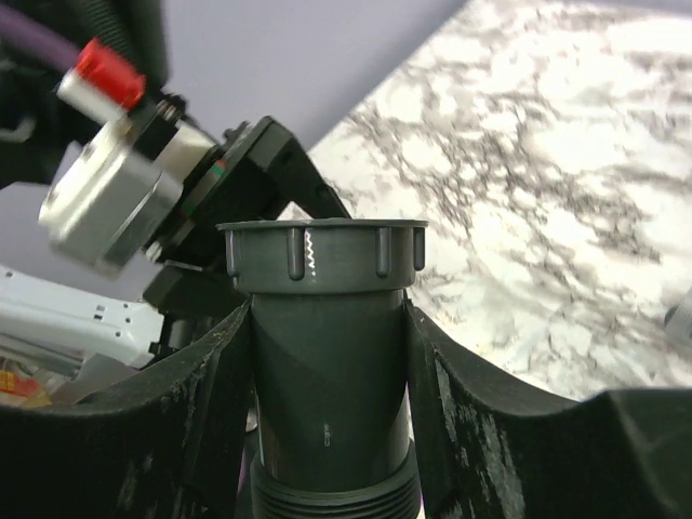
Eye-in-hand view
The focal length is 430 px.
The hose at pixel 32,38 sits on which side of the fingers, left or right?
left
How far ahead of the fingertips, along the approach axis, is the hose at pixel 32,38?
around 0.114 m
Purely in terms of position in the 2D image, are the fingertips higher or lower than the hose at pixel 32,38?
lower
